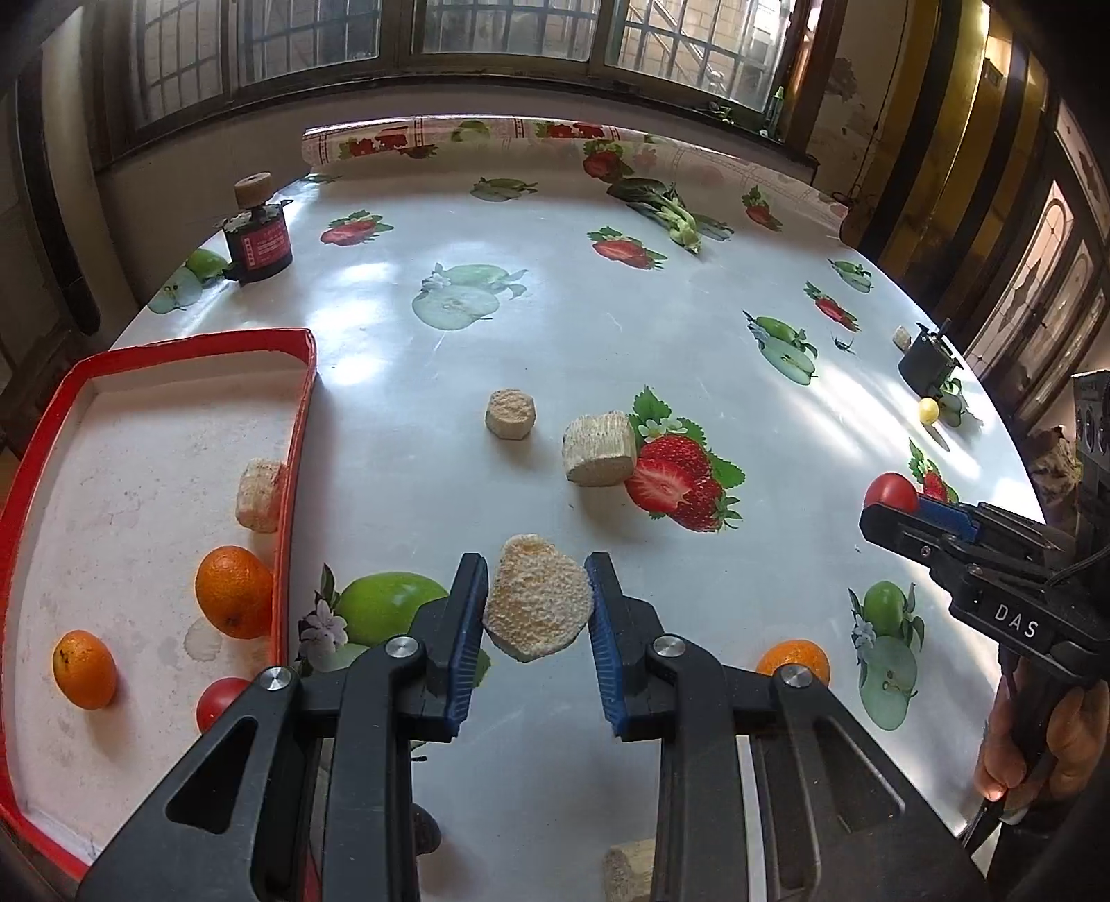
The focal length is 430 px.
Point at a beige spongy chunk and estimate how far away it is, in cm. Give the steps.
Position in the image: (536, 608)
Edge pixels: (495, 575), (579, 633)
Size in the image = √((579 - 495)² + (633 - 575)²) = 102 px
True size ≈ 2.5 cm
Depth = focal length × true size / size in the image = 430 × 2.5 / 102 = 10.5 cm
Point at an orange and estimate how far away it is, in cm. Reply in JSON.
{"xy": [795, 653], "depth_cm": 13.9}
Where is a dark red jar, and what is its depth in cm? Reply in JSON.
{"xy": [259, 240], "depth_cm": 27.2}
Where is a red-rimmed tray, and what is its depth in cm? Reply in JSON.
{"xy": [295, 445], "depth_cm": 17.0}
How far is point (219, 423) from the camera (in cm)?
19.5
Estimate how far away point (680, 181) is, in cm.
52.2
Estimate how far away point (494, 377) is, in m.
0.248
